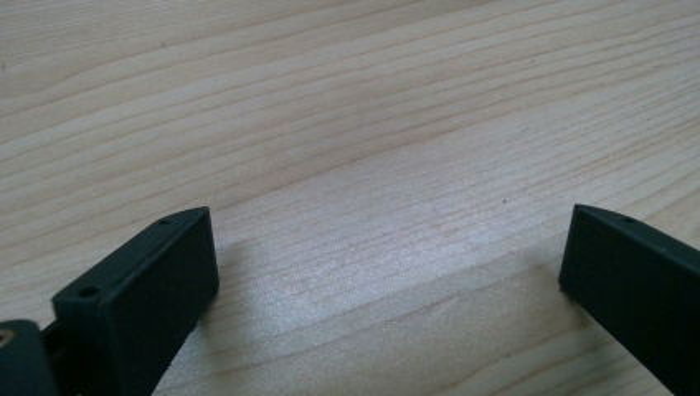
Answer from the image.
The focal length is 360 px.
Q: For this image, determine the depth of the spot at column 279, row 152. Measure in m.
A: 0.156 meters
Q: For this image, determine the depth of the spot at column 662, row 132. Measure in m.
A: 0.157 meters
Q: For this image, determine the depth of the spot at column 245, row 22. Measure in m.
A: 0.192 meters
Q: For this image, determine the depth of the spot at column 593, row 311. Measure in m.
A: 0.091 meters
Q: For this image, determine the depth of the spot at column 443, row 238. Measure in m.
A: 0.137 meters
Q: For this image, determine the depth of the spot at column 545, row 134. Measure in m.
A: 0.158 meters
